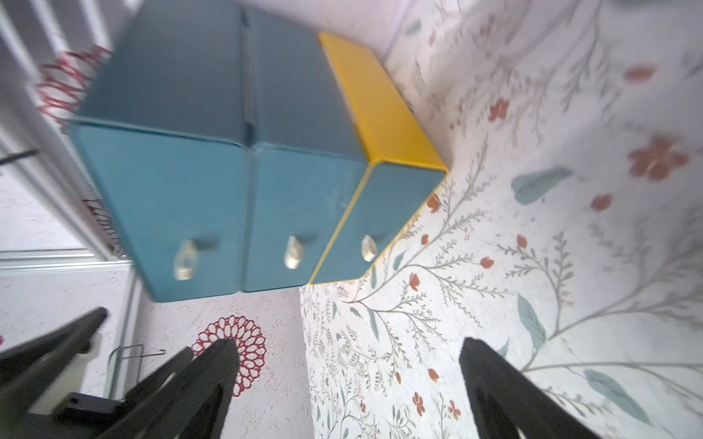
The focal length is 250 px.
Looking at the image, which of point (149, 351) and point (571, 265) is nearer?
point (571, 265)

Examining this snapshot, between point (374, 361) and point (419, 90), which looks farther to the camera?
point (374, 361)

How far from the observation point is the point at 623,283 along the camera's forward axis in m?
0.112

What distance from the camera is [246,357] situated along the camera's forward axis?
0.607 meters

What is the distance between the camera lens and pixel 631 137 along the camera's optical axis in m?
0.111

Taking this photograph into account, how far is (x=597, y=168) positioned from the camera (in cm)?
12.1

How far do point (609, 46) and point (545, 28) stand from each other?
0.123ft

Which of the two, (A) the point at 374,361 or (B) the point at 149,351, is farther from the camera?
(B) the point at 149,351

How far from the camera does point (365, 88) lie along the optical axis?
0.214 m

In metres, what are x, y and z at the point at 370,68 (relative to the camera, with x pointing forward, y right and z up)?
(0.251, 0.023, 0.139)

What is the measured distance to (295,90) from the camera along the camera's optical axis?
0.168m

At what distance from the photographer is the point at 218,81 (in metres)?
0.142

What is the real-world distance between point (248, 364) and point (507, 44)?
0.719 m

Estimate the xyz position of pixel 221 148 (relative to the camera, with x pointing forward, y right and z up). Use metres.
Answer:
(0.116, -0.060, 0.029)

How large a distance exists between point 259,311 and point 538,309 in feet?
2.167

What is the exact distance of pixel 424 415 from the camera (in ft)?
0.741

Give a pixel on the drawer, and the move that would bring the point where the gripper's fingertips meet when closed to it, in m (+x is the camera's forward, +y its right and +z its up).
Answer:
(170,182), offset (0.029, -0.090, 0.066)

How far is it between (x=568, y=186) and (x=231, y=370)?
0.598 ft
